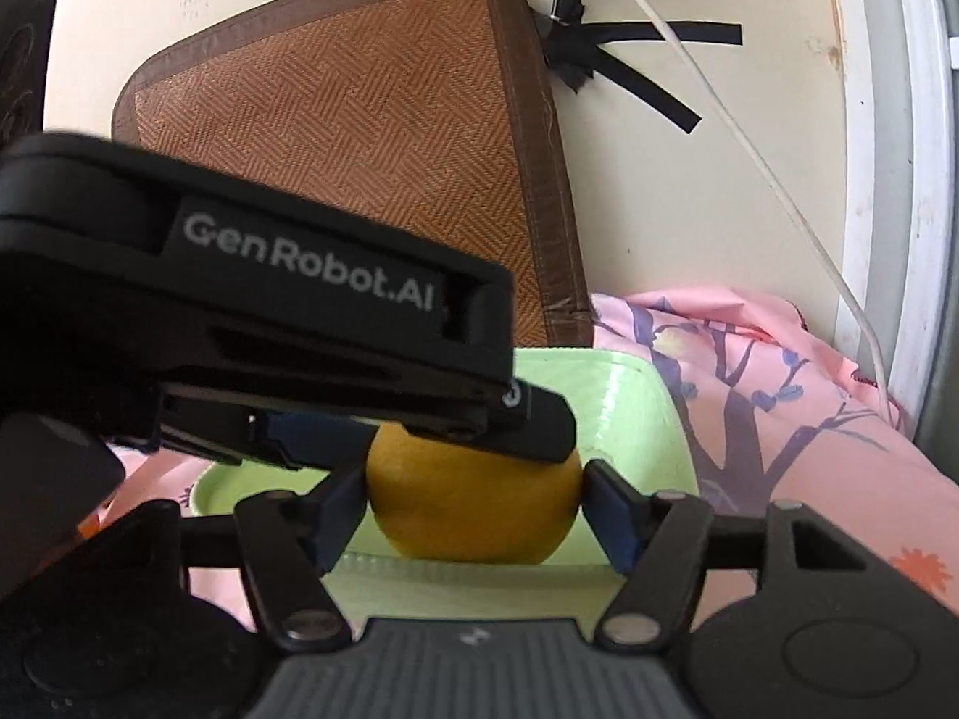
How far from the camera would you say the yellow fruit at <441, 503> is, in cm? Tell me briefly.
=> The camera sees the yellow fruit at <441, 503> at a depth of 11.9 cm.
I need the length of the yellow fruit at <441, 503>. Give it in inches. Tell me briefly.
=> The longest visible dimension of the yellow fruit at <441, 503> is 2.0 in.
